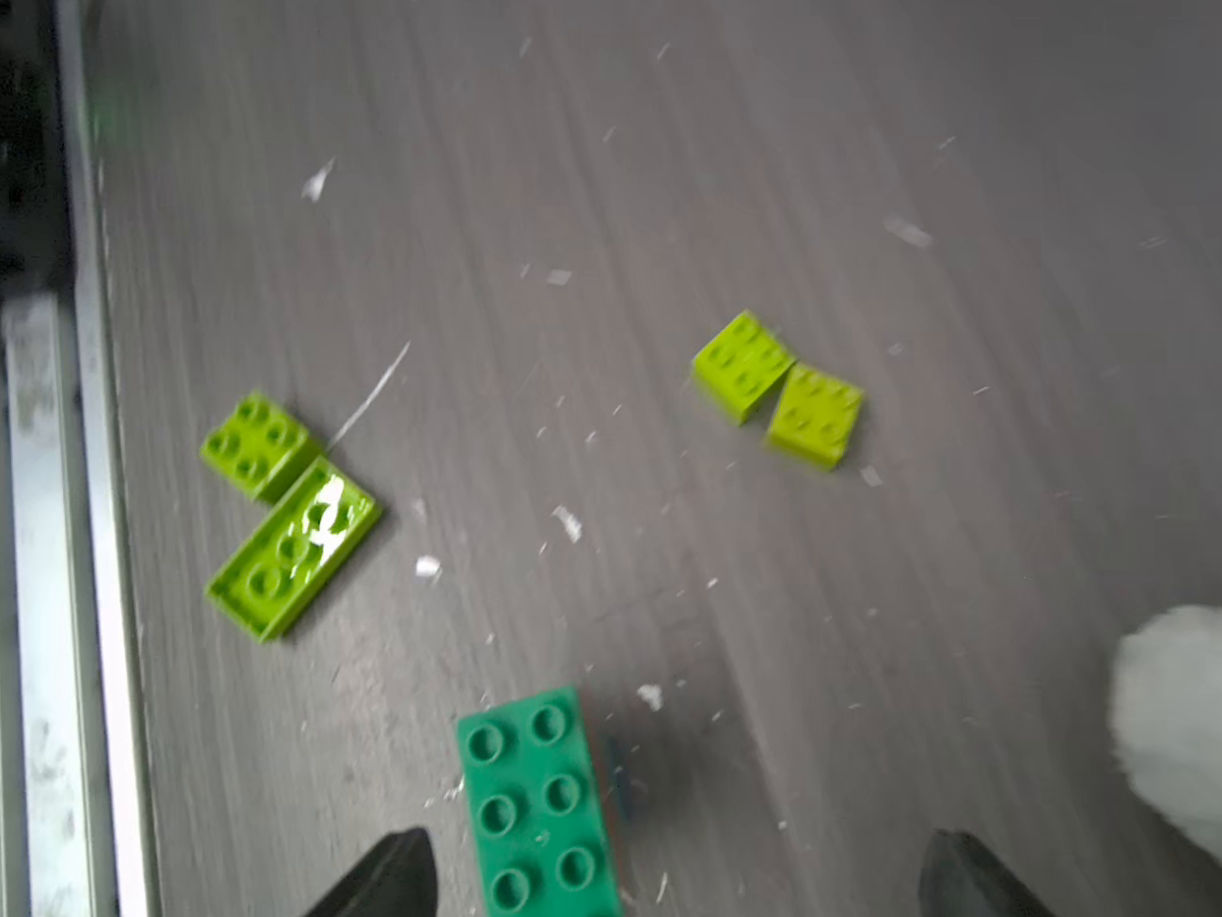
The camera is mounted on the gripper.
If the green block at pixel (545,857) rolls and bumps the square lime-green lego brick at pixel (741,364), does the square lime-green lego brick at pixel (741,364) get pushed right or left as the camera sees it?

right

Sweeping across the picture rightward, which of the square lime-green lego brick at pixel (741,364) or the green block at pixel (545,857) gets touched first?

the green block

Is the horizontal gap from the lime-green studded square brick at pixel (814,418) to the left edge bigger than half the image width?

yes

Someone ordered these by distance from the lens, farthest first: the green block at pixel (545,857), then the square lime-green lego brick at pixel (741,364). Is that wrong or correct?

wrong

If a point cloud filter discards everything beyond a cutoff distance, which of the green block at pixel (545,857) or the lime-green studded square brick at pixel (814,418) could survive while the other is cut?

the green block

